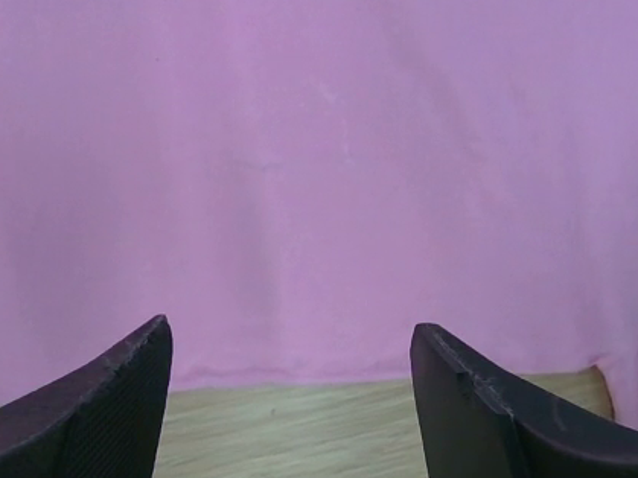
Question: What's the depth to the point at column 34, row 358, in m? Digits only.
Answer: 0.295

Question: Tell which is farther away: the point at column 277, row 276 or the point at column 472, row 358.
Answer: point at column 277, row 276

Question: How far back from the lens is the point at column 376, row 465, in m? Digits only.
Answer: 0.335

